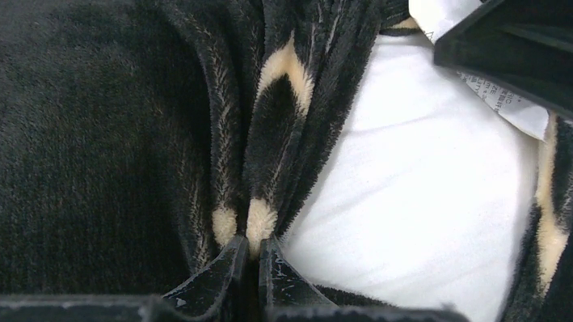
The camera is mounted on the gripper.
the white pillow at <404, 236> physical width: 9.4 cm.
